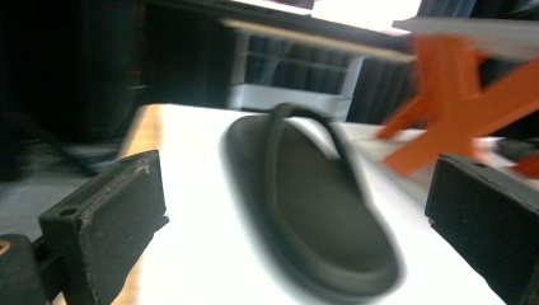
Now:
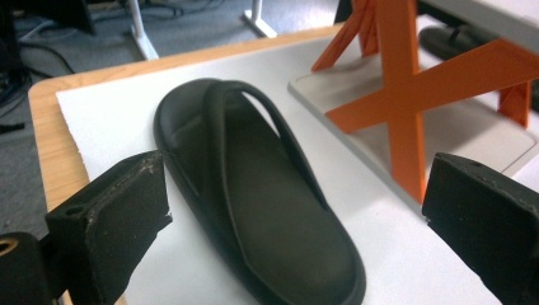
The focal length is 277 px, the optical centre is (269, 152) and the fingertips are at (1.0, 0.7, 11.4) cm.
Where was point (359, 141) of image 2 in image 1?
[414, 183]
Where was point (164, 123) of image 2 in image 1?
[235, 131]
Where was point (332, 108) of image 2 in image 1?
[390, 153]
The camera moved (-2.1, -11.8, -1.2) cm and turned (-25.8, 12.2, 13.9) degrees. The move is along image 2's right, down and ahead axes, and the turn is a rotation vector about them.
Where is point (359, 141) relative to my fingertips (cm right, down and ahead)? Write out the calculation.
In image 1: (414, 183)
Lens distortion: small
Without the rotation = (414, 183) rotated by (25.8, -12.2, -13.9) degrees = (341, 28)
Disparity in y = 28 - 141 = -113 px
Pixels from centre = 28 - 152 = -124 px
Depth = (focal length * move down - pixels from centre * move ahead) / disparity = (277 * (-11.8) - (-124) * (-1.2)) / (-113) = (-3268.6 - 148.8) / (-113) = -3417.4 / (-113) = 30.2 cm
Right of the camera = (x - centre x) * depth / focal length = (359 - 269) * 30.2 / 277 = 9.8 cm
Down from the camera = (y - centre y) * depth / focal length = (141 - 152) * 30.2 / 277 = -1.2 cm
Offset = (right, down, depth) - fingertips = (9.8, -1.2, 30.2) - (1.0, 0.7, 11.4) = (8.8, -1.9, 18.8) cm
Is that point where the fingertips would close? no
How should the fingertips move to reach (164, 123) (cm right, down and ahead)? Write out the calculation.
In image 1: (235, 131)
Lens distortion: small
Without the rotation = (235, 131) rotated by (25.8, -12.2, -13.9) degrees = (140, 6)
Disparity in y = 6 - 123 = -117 px
Pixels from centre = 6 - 152 = -146 px
Depth = (focal length * move down - pixels from centre * move ahead) / disparity = (277 * (-11.8) - (-146) * (-1.2)) / (-117) = (-3268.6 - 175.2) / (-117) = -3443.8 / (-117) = 29.4 cm
Right of the camera = (x - centre x) * depth / focal length = (164 - 269) * 29.4 / 277 = -11.1 cm
Down from the camera = (y - centre y) * depth / focal length = (123 - 152) * 29.4 / 277 = -3.1 cm
Offset = (right, down, depth) - fingertips = (-11.1, -3.1, 29.4) - (1.0, 0.7, 11.4) = (-12.1, -3.8, 18.0) cm
Is that point where the fingertips would close? no
